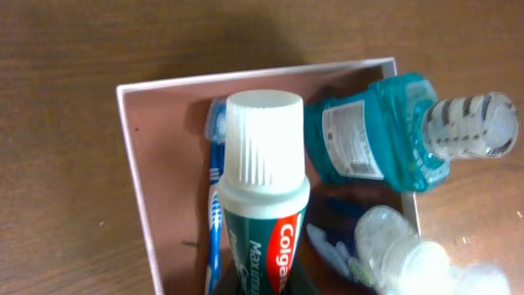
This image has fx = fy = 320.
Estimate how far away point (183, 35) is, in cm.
27.3
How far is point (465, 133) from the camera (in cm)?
15.5
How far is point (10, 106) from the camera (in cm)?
22.9
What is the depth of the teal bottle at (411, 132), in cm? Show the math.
Physical size ≈ 7.3 cm
Opposite edges: (394, 77), (430, 189)
Size in pixels = √((430 − 394)² + (189 − 77)²) = 118 px
Distance from the camera = focal length × physical size ÷ size in pixels = 320 × 7.3 ÷ 118 = 19.8 cm
